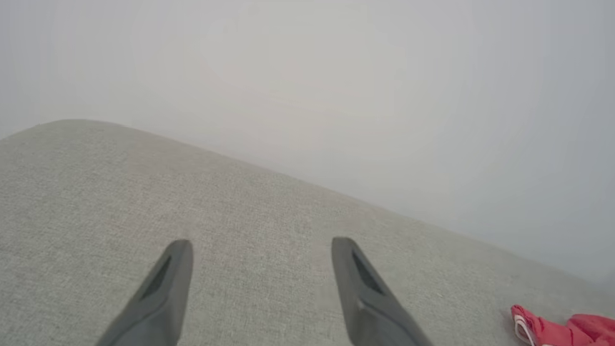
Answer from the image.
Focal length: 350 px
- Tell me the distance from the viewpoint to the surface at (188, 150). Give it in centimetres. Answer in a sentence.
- The estimated depth of the surface at (188, 150) from the camera is 39.6 cm.
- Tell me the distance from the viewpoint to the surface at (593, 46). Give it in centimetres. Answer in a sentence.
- The estimated depth of the surface at (593, 46) from the camera is 54.4 cm.
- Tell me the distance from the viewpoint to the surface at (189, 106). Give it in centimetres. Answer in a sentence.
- The estimated depth of the surface at (189, 106) from the camera is 56.4 cm.
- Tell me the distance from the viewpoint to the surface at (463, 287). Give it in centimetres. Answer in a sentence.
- The estimated depth of the surface at (463, 287) from the camera is 32.2 cm.
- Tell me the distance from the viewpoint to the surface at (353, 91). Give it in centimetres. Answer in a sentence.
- The estimated depth of the surface at (353, 91) from the camera is 56.2 cm.
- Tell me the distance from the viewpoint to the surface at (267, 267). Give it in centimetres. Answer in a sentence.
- The estimated depth of the surface at (267, 267) from the camera is 26.6 cm.
